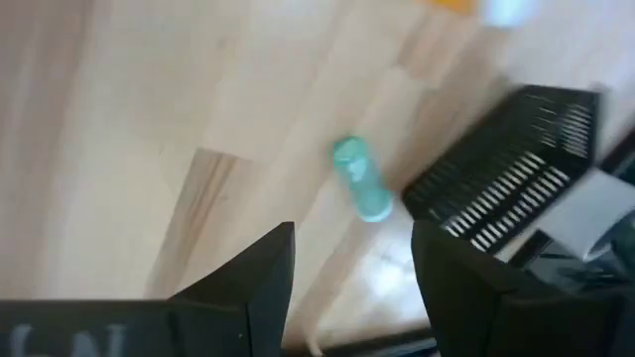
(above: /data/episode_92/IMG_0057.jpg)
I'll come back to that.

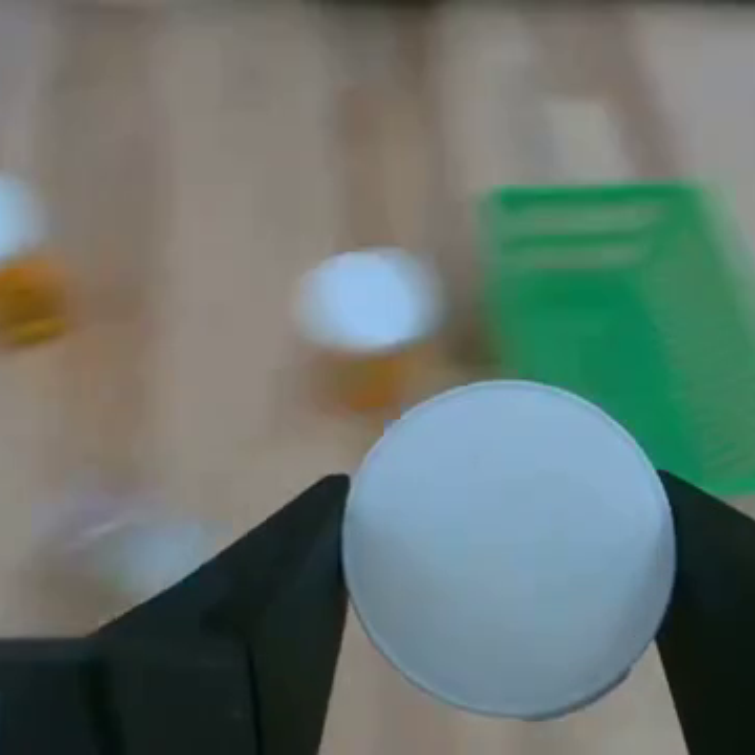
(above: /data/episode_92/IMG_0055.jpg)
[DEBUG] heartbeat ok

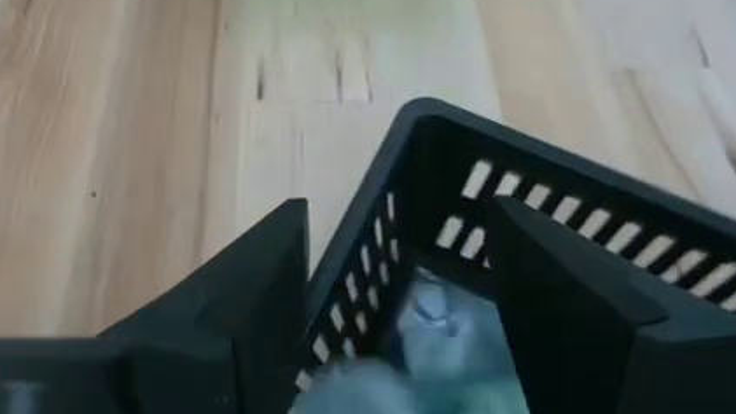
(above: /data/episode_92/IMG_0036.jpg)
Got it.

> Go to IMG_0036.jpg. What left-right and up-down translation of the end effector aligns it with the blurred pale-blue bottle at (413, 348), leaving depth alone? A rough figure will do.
Right by 8 millimeters / down by 52 millimeters.
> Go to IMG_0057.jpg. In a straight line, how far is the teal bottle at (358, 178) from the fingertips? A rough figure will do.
118 millimeters.
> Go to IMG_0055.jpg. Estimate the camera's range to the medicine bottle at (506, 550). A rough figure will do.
85 millimeters.
